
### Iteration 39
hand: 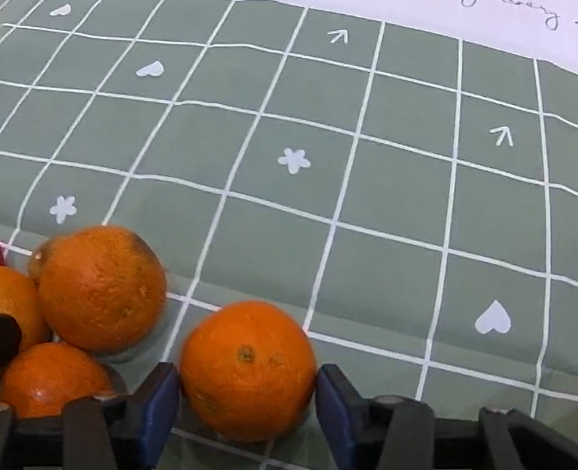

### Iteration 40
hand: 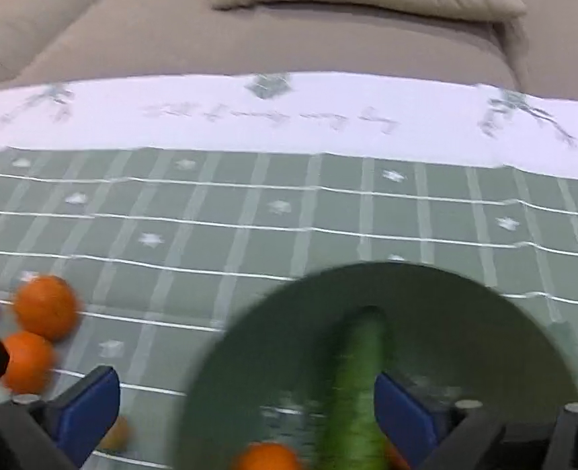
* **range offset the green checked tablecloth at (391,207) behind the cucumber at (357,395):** 165mm
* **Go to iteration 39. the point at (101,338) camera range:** 160mm
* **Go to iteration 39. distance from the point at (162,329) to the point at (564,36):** 300mm
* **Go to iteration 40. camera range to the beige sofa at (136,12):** 732mm
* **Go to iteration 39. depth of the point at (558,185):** 217mm
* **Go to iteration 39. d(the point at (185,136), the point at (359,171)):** 83mm
